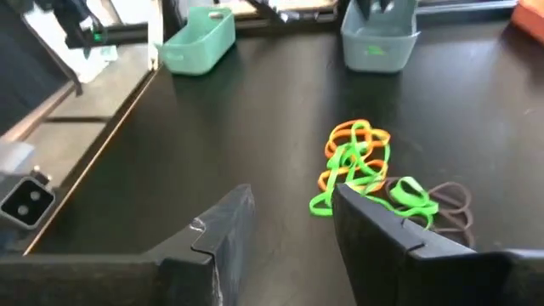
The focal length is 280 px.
Operator: Which way must you shift to be aligned with the teal basket seen at x=195, y=48: left or right?
Robot: The teal basket seen at x=195, y=48 lies to the gripper's left.
Operator: Report the distance the teal basket seen at x=195, y=48 lies ahead of the fingertips along the gripper's heading.
Robot: Moving straight along its axis, the tool tip reaches the level of the teal basket seen at x=195, y=48 after 14.9 inches.
Operator: vertical offset, wrist-cam image, gripper line to the teal basket seen at x=195, y=48
Robot: The gripper's vertical error to the teal basket seen at x=195, y=48, expressed in its own frame, is 2.2 inches up.
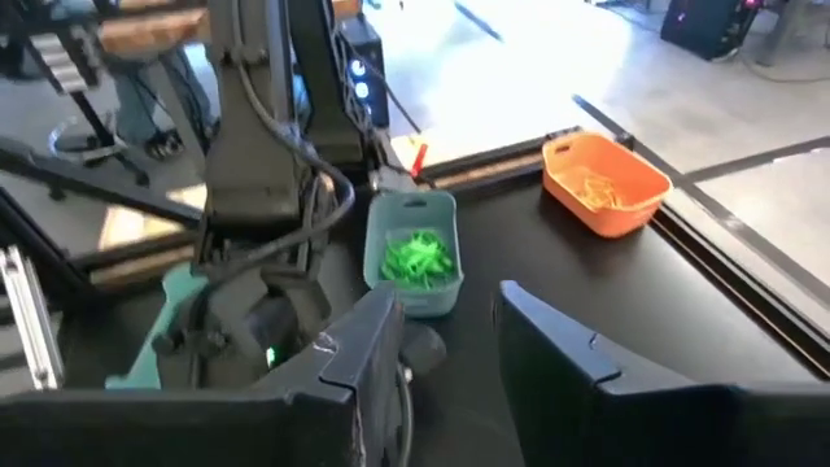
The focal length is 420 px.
Operator: Which way must you shift to be aligned with the teal basket seen at x=405, y=213: left or right?
Robot: The teal basket seen at x=405, y=213 lies to the gripper's left.
Operator: Report the distance the teal basket seen at x=405, y=213 lies ahead of the fingertips along the gripper's heading.
Robot: Moving straight along its axis, the tool tip reaches the level of the teal basket seen at x=405, y=213 after 16.6 inches.
